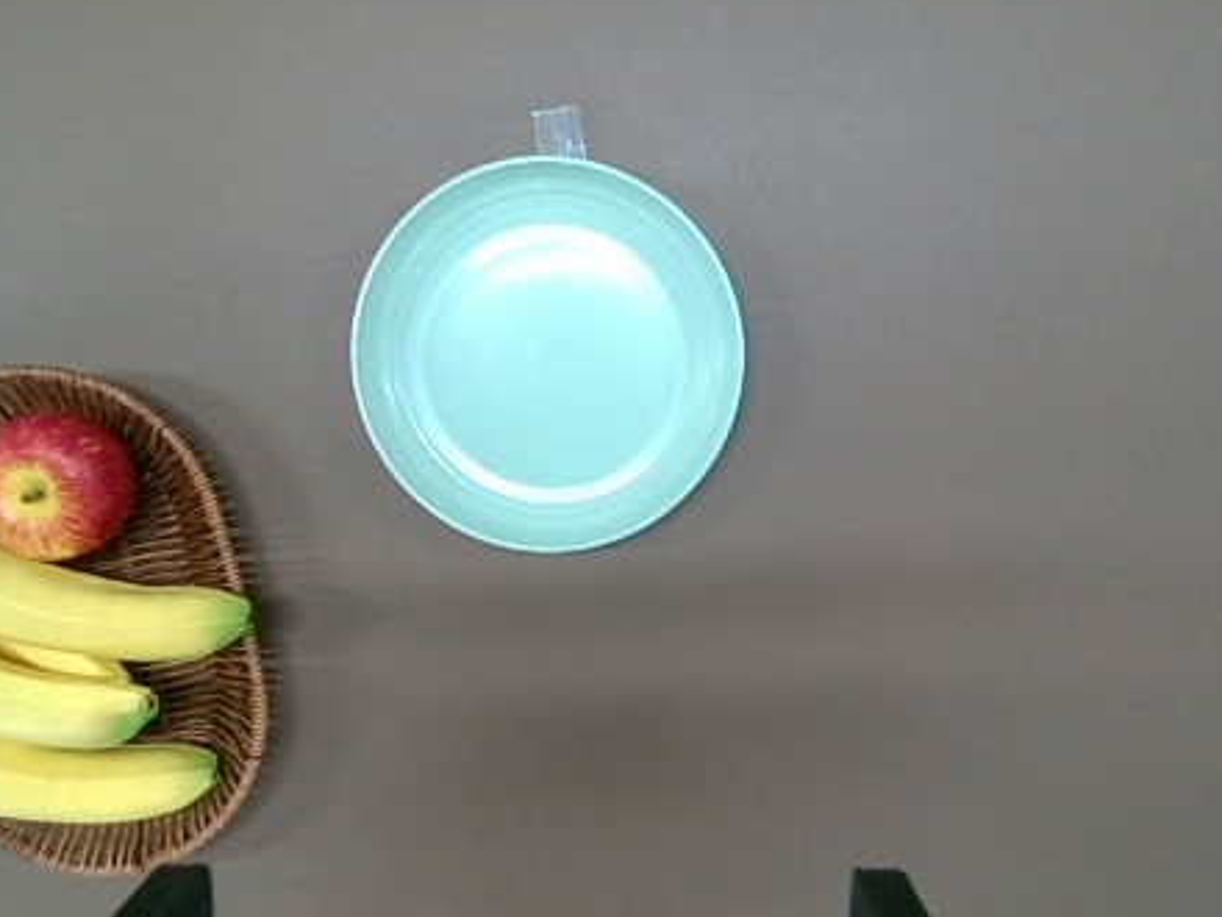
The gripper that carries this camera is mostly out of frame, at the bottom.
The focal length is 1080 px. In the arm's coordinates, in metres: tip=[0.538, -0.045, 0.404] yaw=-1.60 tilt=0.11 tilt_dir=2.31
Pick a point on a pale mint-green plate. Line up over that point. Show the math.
Pale mint-green plate: pixel (548, 320)
Spot straight below the gripper: (644, 479)
Offset right in the image ≈ -0.048 m
Offset up in the image ≈ 0.081 m
Image right, in the arm's axes = (cos(yaw), sin(yaw)) = (cos(-1.60), sin(-1.60)) = (-0.029, -1.000)
Image up, in the arm's axes = (-sin(yaw), cos(yaw)) = (1.000, -0.029)
Move = offset right × image right + offset up × image up = -0.048 × (-0.029, -1.000) + 0.081 × (1.000, -0.029) = (0.082, 0.046) m
Target = tip + move = (0.538, -0.045) + (0.082, 0.046) = (0.620, 0.001) m
Distance to move = √(0.082² + 0.046²) = 0.094 m
Lined up to begin with (within 0.02 m)? 0.094 ≥ 0.02, so no
